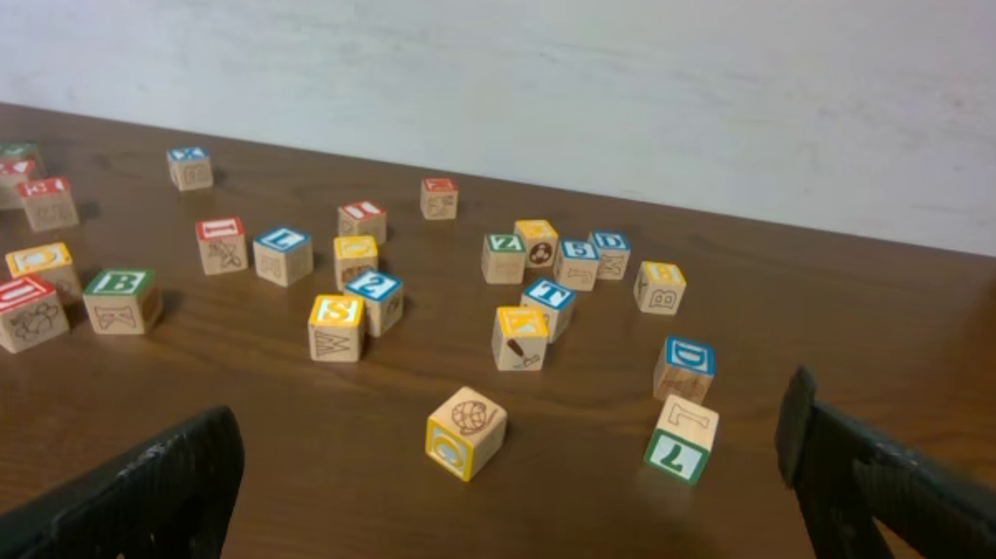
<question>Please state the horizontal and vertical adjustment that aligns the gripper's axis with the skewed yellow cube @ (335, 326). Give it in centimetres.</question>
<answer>Left by 10.5 centimetres / down by 10.0 centimetres</answer>
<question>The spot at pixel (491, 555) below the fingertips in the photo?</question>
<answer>Yes</answer>
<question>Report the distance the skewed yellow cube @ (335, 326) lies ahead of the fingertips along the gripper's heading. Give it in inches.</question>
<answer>8.0 inches</answer>
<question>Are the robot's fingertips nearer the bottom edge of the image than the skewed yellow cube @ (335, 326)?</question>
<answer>Yes</answer>
